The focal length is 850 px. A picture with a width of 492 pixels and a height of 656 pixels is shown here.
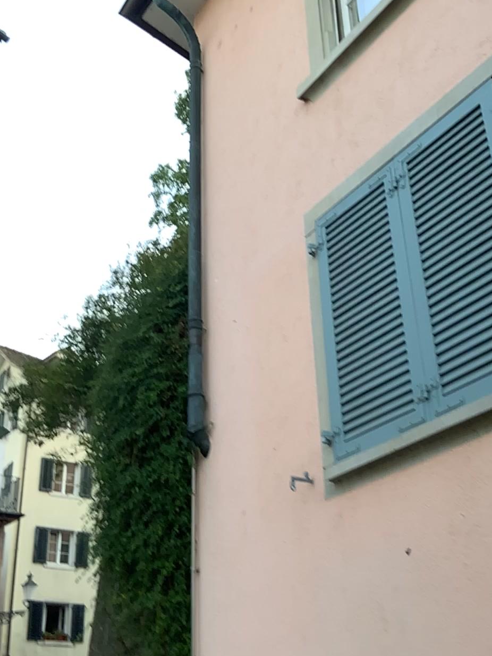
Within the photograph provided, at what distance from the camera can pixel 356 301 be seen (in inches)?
172

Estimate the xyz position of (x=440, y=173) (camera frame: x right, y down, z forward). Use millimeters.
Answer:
(931, -739, 4012)

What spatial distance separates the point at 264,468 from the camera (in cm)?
482

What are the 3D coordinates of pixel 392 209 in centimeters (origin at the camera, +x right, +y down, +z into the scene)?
(74, -60, 426)

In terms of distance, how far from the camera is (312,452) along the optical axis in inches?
174

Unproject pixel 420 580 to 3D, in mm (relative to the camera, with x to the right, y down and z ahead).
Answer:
(728, 1049, 3580)

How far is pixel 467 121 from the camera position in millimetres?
3893

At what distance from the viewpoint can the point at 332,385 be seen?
4.40 meters

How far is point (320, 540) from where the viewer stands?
13.9 ft

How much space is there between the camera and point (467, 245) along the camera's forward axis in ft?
12.3

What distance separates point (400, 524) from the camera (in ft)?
12.3

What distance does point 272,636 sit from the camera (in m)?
4.42
